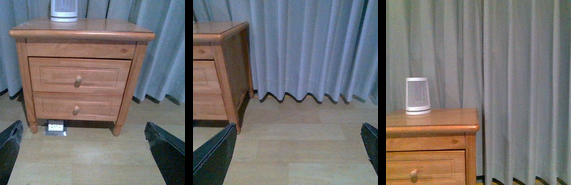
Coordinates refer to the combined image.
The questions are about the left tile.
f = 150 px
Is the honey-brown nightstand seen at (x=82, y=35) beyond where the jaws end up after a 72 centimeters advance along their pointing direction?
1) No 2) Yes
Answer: 1)
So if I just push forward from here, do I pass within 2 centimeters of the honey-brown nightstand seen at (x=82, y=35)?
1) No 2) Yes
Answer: 1)
